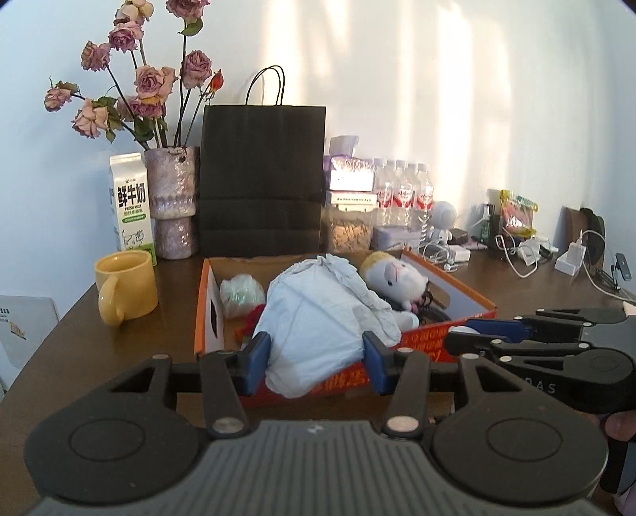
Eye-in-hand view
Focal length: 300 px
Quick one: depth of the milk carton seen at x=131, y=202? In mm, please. 489 millimetres.
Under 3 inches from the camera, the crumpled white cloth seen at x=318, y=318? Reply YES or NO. NO.
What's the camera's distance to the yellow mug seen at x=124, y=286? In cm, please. 34.6 centimetres.
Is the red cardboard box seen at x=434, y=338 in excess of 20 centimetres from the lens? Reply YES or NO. YES.
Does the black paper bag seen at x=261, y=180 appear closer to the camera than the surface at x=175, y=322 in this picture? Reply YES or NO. NO.
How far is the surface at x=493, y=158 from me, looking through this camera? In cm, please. 80.4 centimetres.
